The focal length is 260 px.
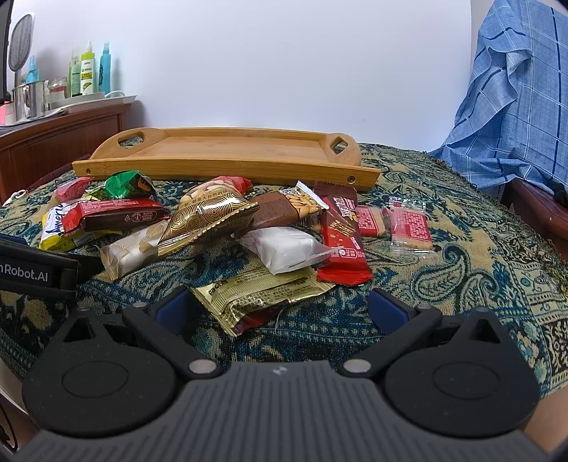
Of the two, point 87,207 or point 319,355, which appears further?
point 87,207

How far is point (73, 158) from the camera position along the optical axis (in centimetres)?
45.6

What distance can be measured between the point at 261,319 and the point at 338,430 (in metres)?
0.102

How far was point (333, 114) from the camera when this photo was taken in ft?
2.258

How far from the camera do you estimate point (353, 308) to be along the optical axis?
5.73 inches

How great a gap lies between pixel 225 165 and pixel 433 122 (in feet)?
2.299

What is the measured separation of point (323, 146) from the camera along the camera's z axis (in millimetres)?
434

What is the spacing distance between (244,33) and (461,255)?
741mm

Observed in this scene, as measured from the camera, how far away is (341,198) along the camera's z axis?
8.14 inches

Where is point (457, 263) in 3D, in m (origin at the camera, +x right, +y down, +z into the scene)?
(0.143, 0.030, 0.179)

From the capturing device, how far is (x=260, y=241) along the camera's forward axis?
0.527 feet

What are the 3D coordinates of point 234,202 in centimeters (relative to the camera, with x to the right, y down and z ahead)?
(-2.7, -1.4, 15.4)

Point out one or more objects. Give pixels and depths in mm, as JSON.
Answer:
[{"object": "white pack", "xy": [284, 249], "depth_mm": 148}, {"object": "red bar", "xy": [341, 235], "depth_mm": 177}, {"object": "gold flat pack", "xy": [256, 295], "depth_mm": 139}, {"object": "empty wooden tray", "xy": [227, 164], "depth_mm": 267}]

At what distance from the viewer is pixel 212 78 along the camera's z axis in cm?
66.0

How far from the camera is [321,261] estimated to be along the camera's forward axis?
159 millimetres

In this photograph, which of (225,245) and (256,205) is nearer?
(256,205)

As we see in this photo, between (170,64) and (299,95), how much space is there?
15.93 inches

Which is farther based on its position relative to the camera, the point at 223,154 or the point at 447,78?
the point at 447,78
